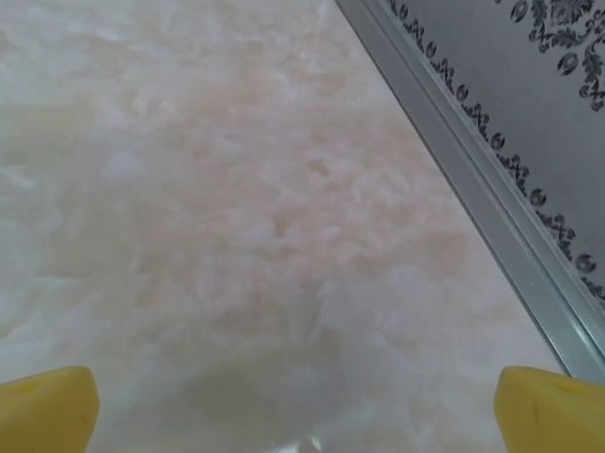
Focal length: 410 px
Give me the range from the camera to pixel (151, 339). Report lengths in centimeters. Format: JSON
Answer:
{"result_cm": 17.3}
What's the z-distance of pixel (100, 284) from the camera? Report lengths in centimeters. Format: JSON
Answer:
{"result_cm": 17.9}
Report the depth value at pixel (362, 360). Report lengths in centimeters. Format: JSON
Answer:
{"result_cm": 19.0}
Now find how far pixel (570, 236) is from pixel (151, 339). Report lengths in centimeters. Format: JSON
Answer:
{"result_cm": 28.6}
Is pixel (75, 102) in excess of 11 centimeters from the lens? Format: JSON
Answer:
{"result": true}
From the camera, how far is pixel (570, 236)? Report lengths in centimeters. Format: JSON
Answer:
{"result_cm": 29.3}
